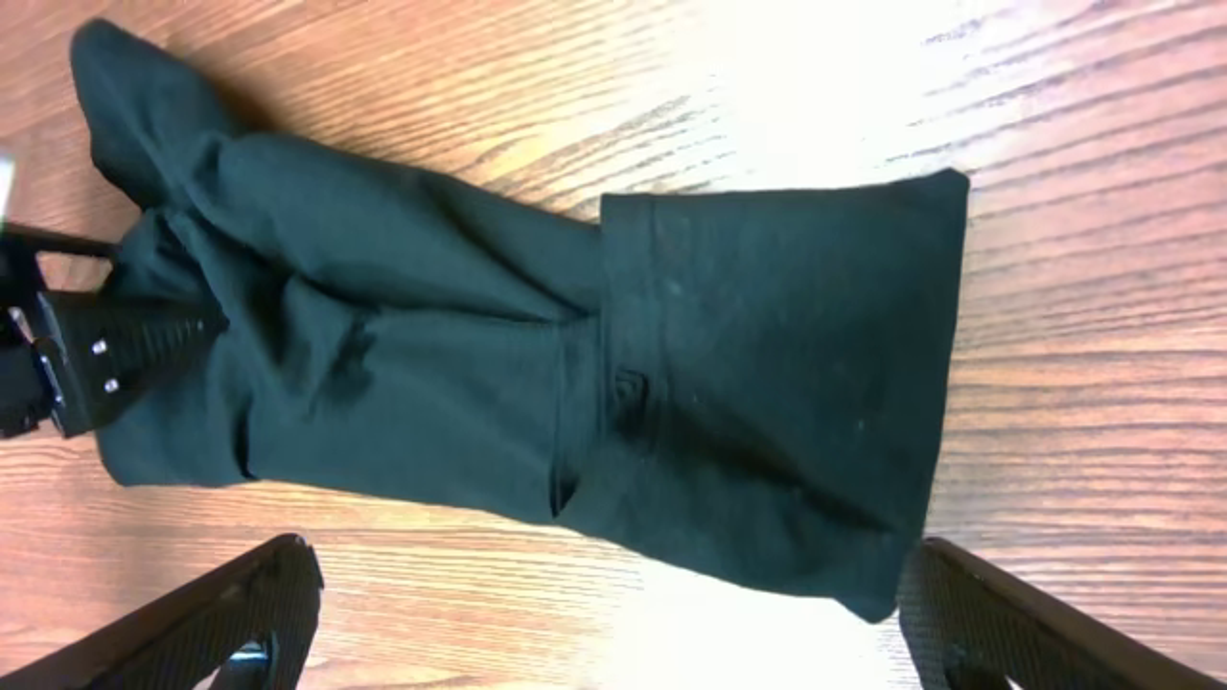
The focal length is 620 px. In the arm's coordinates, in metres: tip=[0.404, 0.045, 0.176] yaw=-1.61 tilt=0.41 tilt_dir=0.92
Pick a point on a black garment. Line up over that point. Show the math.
Black garment: at (654, 382)
Where the gripper would land: (752, 348)
Error right in the picture: about -0.041 m
Error up in the picture: about -0.019 m
Picture right, in the arm's axes = (cos(yaw), sin(yaw)) = (cos(-1.61), sin(-1.61)) = (-0.039, -0.999)
Picture up, in the arm's axes = (-sin(yaw), cos(yaw)) = (0.999, -0.039)
Move = error right * picture right + error up * picture up = -0.041 * (-0.039, -0.999) + (-0.019) * (0.999, -0.039) = (-0.017, 0.042) m
Target = tip + move = (0.404, 0.045) + (-0.017, 0.042) = (0.387, 0.087) m
Length of the move = sqrt((-0.017)^2 + 0.042^2) = 0.045 m
Already lined up (within 0.02 m)? 0.045 >= 0.02, so no
